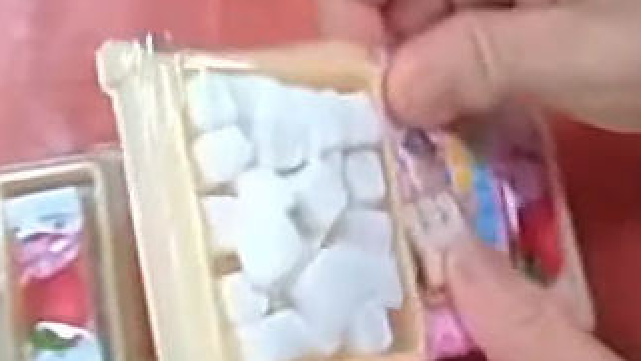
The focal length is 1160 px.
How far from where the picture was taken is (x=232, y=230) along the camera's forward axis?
0.768 feet

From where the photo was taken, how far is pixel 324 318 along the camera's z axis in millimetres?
241

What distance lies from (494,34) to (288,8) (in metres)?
0.134

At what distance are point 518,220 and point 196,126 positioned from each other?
0.325 ft

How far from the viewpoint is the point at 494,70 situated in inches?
10.47

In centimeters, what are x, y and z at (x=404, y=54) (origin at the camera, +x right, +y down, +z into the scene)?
(1.9, -2.9, 26.9)

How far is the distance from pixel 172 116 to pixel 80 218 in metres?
0.137

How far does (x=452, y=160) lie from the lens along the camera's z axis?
281 millimetres

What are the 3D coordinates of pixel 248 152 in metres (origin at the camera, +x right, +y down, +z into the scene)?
(-0.015, -0.006, 0.238)

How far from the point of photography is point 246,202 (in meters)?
0.237

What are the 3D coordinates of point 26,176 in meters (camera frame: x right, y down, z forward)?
(-0.093, -0.001, 0.365)

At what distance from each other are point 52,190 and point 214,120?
0.471 ft

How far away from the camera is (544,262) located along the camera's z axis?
0.298 m

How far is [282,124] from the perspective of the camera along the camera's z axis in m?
0.243

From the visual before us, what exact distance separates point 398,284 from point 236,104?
0.185 feet

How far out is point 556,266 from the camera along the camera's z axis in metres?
0.301

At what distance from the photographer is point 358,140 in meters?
0.258
